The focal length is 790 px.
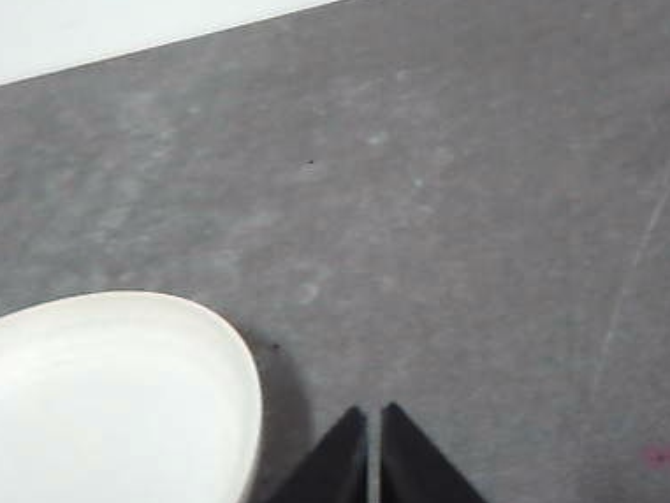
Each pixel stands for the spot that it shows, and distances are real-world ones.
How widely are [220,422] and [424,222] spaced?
14.5cm

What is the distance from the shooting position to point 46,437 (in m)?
0.325

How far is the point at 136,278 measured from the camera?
0.414 meters

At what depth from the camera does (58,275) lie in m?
0.437

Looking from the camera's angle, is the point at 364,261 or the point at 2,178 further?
the point at 2,178

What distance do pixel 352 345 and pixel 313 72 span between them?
12.22 inches

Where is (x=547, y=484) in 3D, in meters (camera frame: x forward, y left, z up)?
(0.243, -0.066, -0.072)

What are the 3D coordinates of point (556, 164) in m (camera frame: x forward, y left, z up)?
(0.391, -0.111, 0.044)

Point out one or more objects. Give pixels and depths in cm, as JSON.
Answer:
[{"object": "white plate", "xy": [23, 475], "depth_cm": 31.1}]

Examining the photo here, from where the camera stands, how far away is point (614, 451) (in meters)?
0.247

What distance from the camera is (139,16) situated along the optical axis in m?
0.722

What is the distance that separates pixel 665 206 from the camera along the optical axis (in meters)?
0.340

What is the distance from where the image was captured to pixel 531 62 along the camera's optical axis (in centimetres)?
49.6

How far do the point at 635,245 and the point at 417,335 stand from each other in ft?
0.324

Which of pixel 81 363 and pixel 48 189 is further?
pixel 48 189

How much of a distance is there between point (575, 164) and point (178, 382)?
215 mm

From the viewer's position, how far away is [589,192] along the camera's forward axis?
0.365 m

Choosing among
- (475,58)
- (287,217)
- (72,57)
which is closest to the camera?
(287,217)
